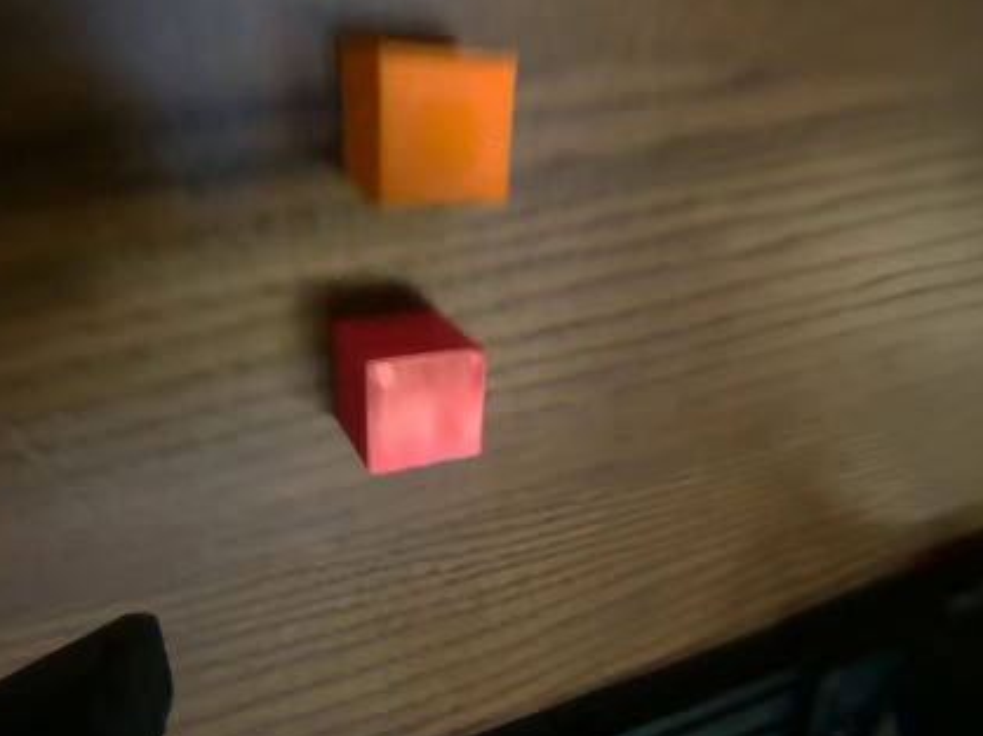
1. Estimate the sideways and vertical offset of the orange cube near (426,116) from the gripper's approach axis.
Left 2.1 centimeters / up 5.7 centimeters
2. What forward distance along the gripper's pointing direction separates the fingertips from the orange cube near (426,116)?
6.8 centimeters
